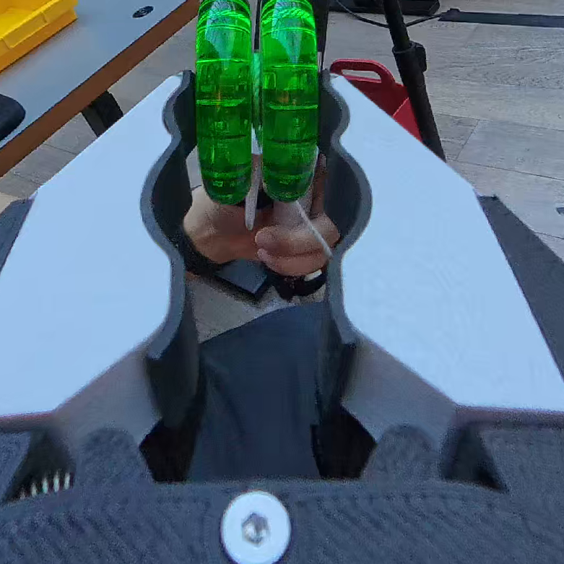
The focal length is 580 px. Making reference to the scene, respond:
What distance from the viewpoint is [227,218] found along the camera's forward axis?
35.4 centimetres

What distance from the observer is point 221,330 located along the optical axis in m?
1.383

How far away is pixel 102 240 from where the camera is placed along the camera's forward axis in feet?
0.282

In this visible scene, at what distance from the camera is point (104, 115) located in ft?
3.387

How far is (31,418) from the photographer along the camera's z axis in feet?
0.224

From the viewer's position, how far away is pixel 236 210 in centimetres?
34.4
